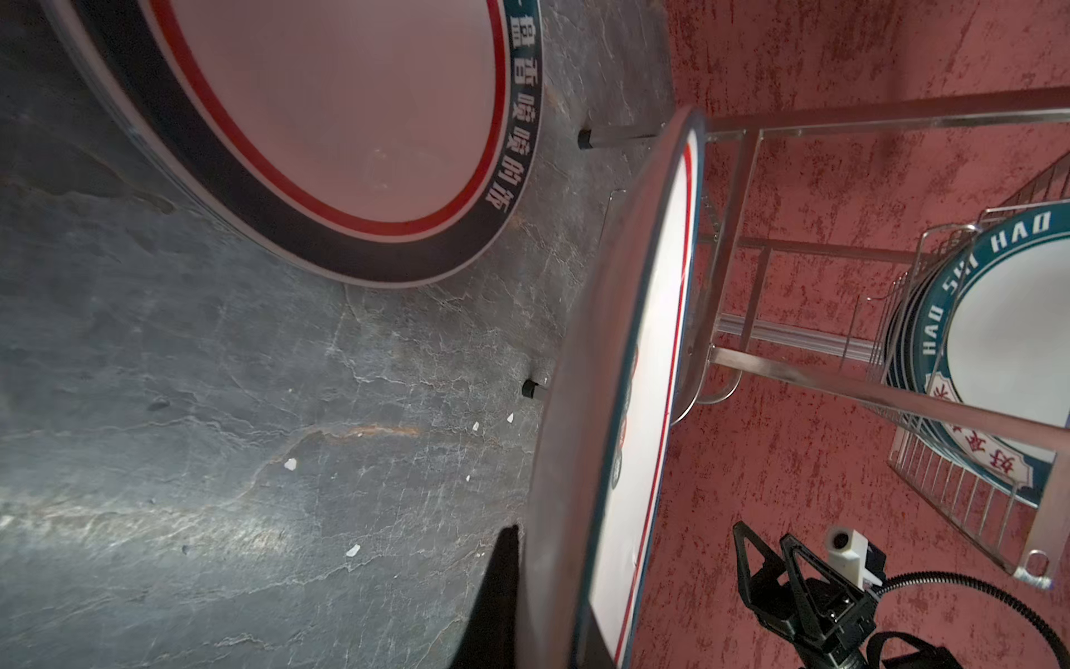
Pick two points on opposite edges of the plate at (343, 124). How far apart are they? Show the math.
True size ≈ 18.0 cm
Edges: (137, 143), (535, 143)
Size in the image = 535 − 137 = 398 px
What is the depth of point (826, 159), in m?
0.53
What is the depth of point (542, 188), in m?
0.33
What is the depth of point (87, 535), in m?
0.14
